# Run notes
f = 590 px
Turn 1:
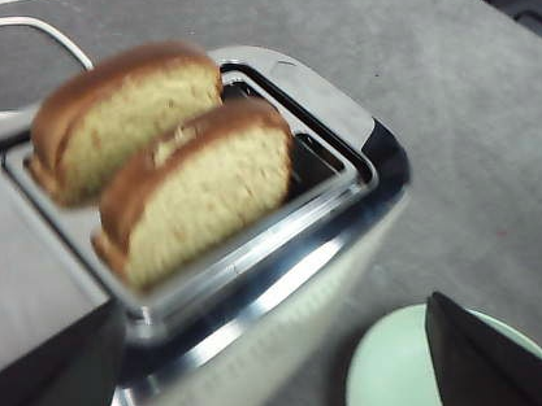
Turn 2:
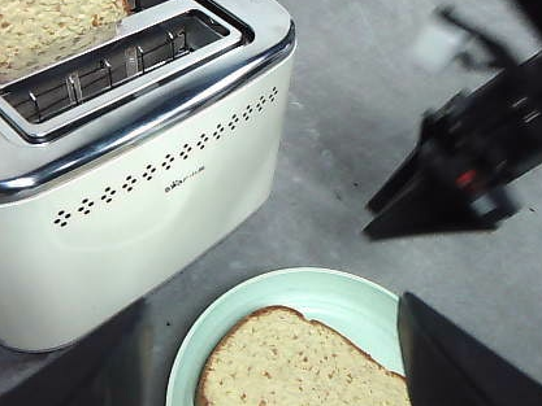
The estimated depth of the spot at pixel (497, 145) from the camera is 14.6 inches.
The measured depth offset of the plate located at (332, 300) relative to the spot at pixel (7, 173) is 7.2 inches.
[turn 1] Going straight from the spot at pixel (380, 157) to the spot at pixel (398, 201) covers 1.1 inches.
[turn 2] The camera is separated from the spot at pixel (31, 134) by 11.8 inches.
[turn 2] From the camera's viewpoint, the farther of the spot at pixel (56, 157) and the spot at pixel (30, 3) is the spot at pixel (30, 3).
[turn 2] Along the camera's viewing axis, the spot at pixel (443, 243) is 20.5 inches out.
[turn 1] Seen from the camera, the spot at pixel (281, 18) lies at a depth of 31.2 inches.
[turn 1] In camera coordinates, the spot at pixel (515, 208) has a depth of 25.2 inches.
